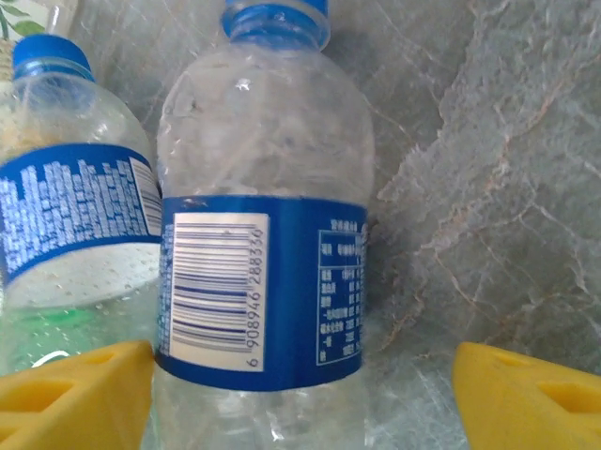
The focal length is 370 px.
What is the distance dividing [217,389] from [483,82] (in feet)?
0.347

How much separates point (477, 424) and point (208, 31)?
167 millimetres

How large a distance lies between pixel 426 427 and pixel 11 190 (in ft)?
0.497

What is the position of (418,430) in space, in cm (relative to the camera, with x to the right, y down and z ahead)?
(3.5, 6.4, 11.1)

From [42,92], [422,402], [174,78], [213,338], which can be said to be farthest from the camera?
[174,78]

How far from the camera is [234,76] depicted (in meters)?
0.085

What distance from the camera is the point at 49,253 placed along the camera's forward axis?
0.112 m

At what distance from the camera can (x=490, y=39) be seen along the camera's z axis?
0.337ft

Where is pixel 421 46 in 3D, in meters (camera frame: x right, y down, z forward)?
(0.036, -0.054, 0.112)

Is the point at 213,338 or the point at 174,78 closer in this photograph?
the point at 213,338

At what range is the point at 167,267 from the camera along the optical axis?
0.085 meters

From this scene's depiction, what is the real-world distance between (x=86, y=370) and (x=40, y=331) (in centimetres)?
5.1

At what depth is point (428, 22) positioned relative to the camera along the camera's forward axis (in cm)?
11.1

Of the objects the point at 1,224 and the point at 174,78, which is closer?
the point at 1,224

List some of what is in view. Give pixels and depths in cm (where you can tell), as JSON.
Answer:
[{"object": "clear blue-capped bottle", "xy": [263, 281]}, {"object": "grey tabletop", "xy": [487, 170], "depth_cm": 10.3}]

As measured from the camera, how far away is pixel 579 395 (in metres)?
0.070

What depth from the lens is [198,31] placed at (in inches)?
6.20

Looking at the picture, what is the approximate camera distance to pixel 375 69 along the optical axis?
11.9cm
